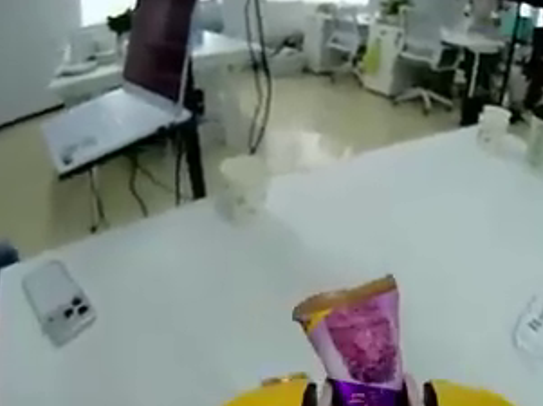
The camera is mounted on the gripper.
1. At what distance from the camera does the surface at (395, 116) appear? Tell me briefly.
From the viewpoint of this photo, the surface at (395, 116) is 327.7 centimeters away.
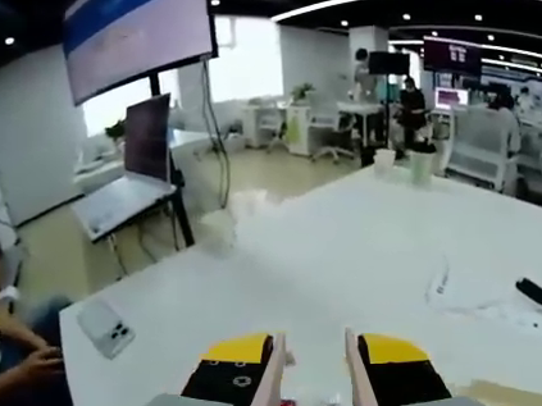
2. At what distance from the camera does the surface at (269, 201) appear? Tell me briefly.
From the viewpoint of this photo, the surface at (269, 201) is 274.6 centimeters away.
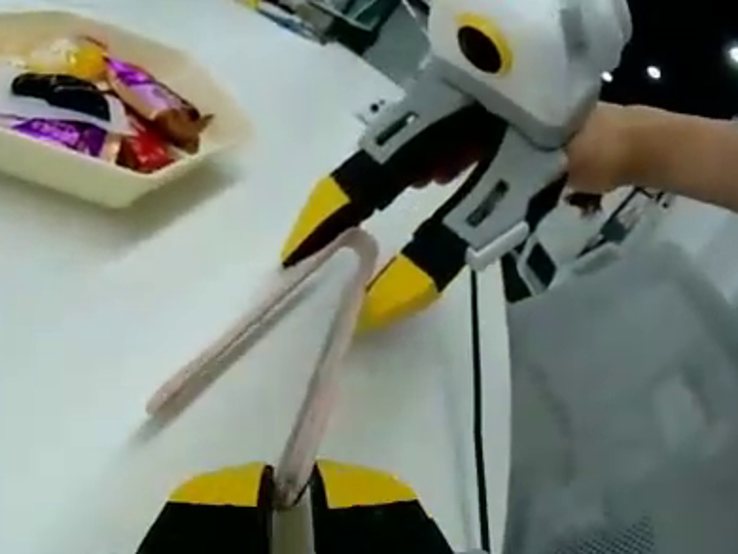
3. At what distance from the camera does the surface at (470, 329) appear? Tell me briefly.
From the viewpoint of this photo, the surface at (470, 329) is 31.6 centimeters away.
